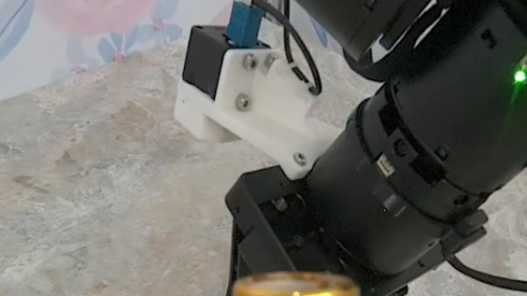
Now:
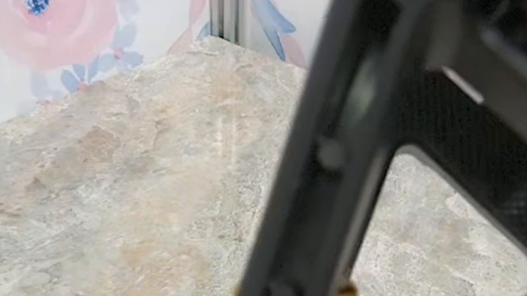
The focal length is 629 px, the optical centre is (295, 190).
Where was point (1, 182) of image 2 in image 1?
[31, 153]
